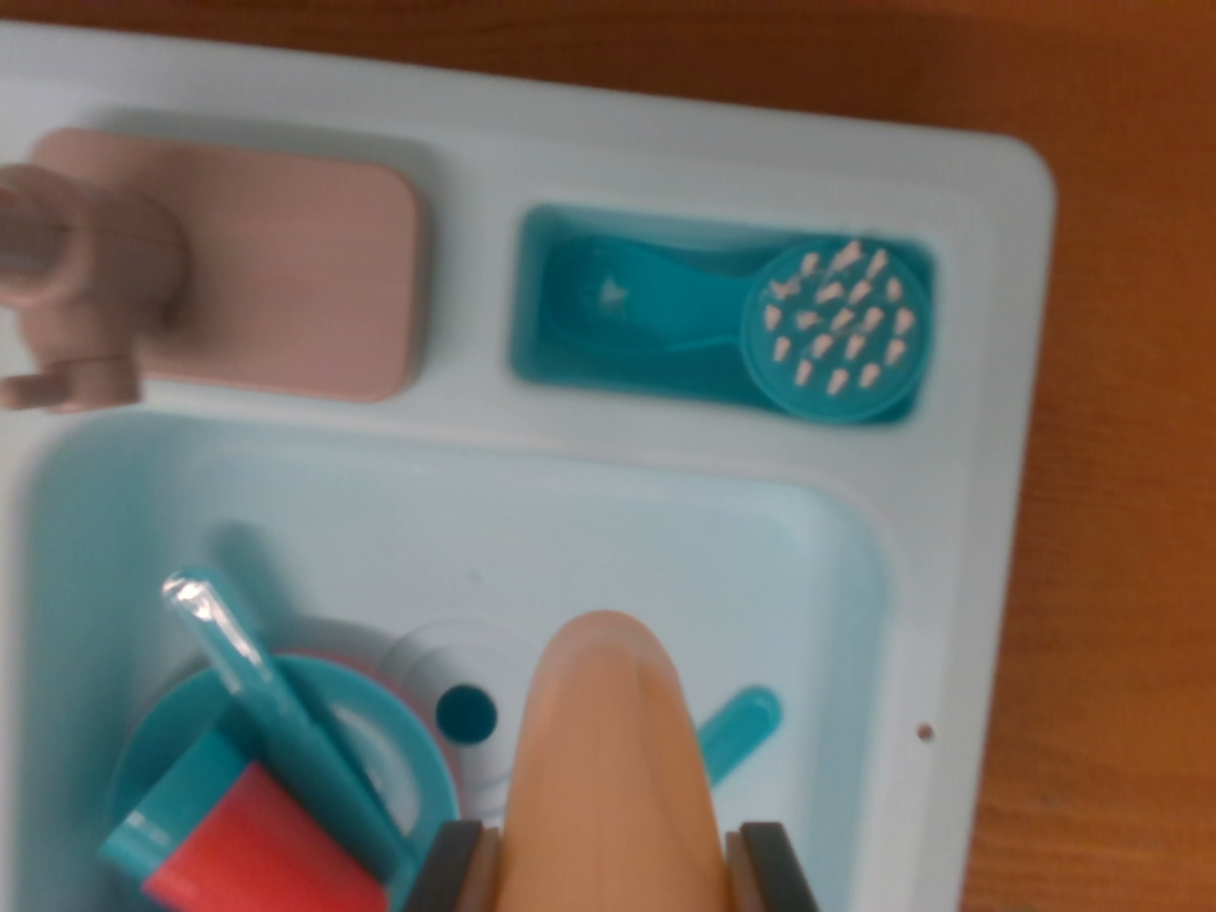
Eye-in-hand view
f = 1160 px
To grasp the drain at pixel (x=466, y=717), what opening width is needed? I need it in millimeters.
17 mm
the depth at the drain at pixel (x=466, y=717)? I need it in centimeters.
33.5 cm
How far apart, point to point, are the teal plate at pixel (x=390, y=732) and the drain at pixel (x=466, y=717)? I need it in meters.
0.024 m
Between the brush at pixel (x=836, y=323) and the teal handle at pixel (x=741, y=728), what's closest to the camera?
the brush
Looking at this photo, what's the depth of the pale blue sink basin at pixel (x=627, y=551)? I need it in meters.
0.327 m
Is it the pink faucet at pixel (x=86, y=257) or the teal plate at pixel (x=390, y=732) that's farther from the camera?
the teal plate
